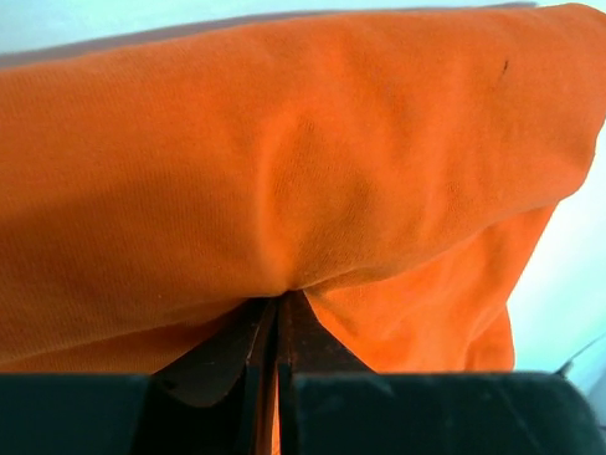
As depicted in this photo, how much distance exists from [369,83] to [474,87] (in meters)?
0.042

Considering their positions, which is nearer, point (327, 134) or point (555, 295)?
point (327, 134)

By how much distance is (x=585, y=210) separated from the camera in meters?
0.287

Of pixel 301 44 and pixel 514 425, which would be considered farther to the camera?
pixel 301 44

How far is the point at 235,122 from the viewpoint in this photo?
0.098 meters

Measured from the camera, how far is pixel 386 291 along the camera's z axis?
166mm

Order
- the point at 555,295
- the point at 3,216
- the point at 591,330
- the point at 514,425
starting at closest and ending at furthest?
the point at 514,425 < the point at 3,216 < the point at 555,295 < the point at 591,330

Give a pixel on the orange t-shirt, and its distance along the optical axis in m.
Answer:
[268,157], 0.105 m

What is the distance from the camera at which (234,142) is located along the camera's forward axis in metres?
0.098

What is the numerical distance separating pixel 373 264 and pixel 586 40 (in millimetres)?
108

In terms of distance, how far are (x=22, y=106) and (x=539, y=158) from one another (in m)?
0.156

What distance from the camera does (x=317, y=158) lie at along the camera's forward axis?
4.45 inches

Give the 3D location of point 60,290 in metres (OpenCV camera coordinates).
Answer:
(-0.046, 0.012, 0.091)

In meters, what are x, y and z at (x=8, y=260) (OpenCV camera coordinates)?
(-0.052, 0.006, 0.084)

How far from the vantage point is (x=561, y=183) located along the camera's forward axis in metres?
0.180

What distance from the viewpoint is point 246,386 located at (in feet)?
0.254

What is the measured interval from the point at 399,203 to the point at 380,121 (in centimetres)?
2.3

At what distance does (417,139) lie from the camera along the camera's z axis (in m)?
0.131
